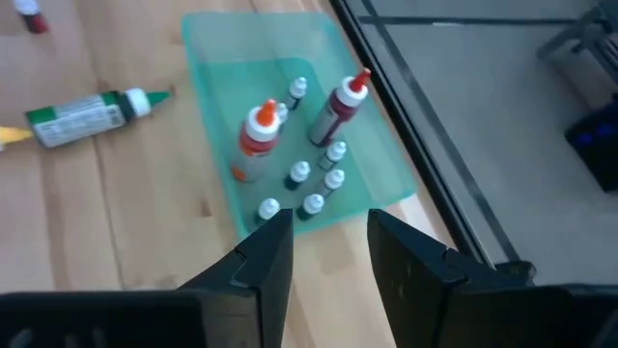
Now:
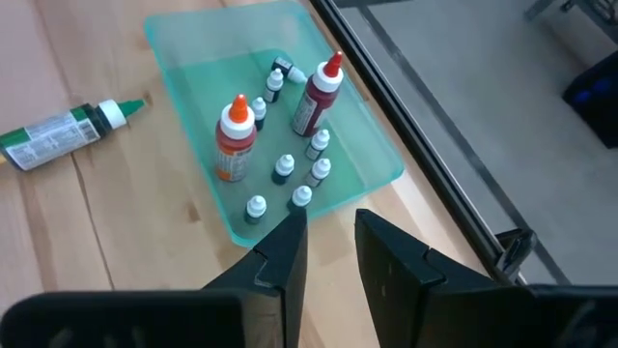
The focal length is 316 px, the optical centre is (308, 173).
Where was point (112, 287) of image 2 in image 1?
[119, 272]
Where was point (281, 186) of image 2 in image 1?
[293, 191]
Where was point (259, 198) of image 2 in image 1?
[272, 201]
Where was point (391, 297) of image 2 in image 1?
on the gripper
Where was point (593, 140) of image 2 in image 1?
[592, 182]
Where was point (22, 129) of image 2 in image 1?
[52, 107]
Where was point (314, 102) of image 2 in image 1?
[335, 115]
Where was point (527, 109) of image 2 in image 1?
[530, 145]
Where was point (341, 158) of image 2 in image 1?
[352, 171]
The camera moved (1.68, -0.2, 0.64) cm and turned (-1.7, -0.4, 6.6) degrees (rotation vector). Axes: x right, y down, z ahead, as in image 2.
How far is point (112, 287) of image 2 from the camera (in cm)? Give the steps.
In image 1: (119, 272)
Lens distortion: small
With the camera's turn undone = (119, 272) rotated by (1.7, 0.4, -6.6) degrees = (136, 282)
Shift in x = 136 − 112 = 24 px
Pixels from centre = 136 − 308 = -172 px
Depth = (focal length × move right − pixels from centre × move ahead) ÷ shift = (316 × 1.68 − (-172) × 0.64) ÷ 24 = (530.88 − (-110.08)) ÷ 24 = 640.96 ÷ 24 = 26.7 cm
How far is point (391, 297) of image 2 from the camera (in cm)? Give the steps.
In image 1: it moves with the camera, so can't triangulate
Depth by eye ≈ 8.0 cm
